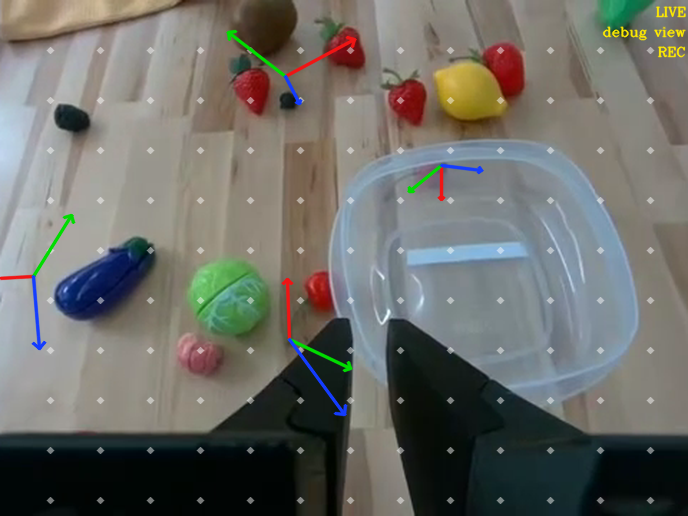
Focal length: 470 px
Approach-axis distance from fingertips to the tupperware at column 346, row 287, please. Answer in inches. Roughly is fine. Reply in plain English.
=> 8 in in the pointing direction.
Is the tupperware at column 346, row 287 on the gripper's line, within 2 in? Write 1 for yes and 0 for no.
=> 0
